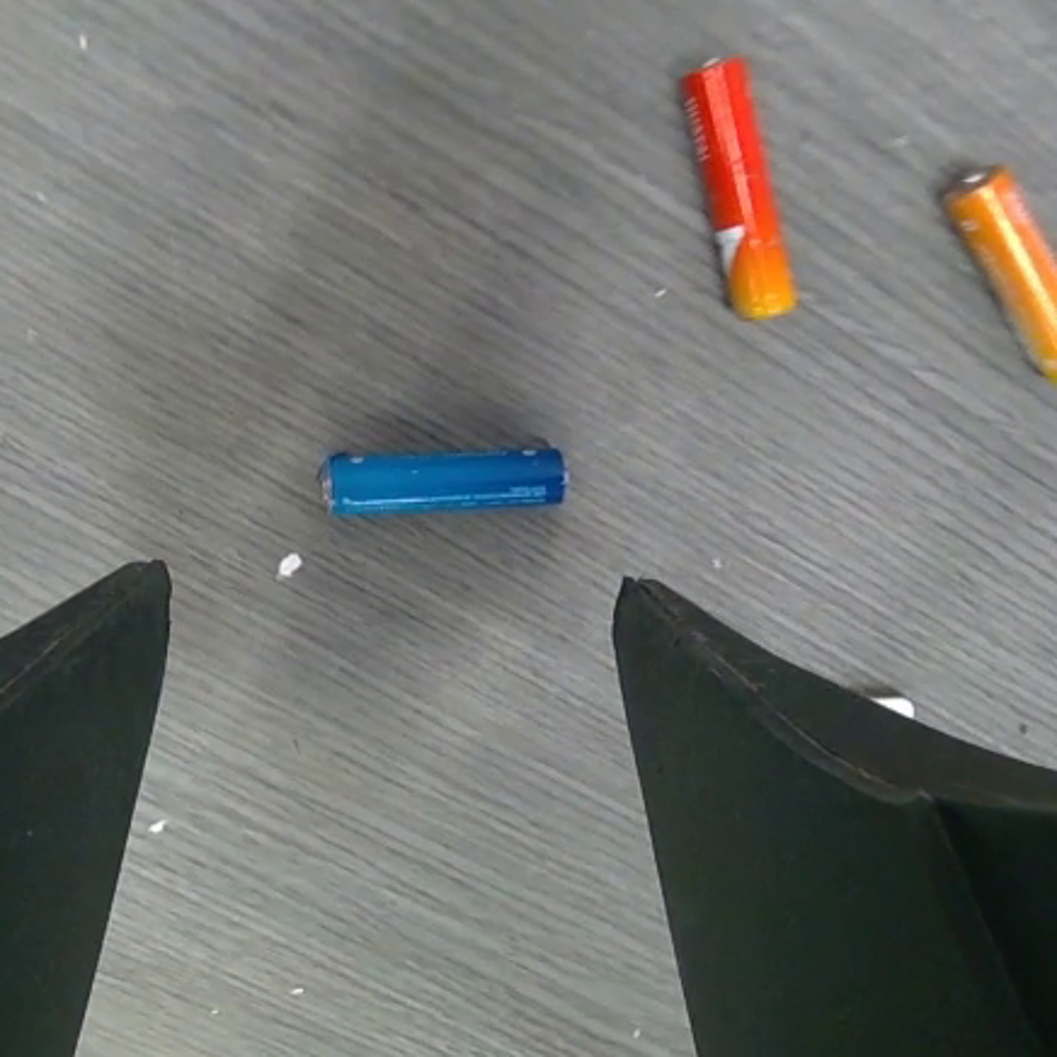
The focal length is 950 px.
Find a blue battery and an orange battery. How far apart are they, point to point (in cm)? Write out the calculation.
Blue battery: at (362, 486), depth ≈ 16.5 cm
Orange battery: at (987, 207), depth ≈ 15.9 cm
Gap across the image ≈ 11.6 cm
Depth gap = 16.5 - 15.9 = 0.6 cm
Straight-line distance = √(gap across the image² + depth gap²) = √(11.6² + 0.6²) = 11.6 cm
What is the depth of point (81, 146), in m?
0.157
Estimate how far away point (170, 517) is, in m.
0.174
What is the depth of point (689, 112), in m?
0.160
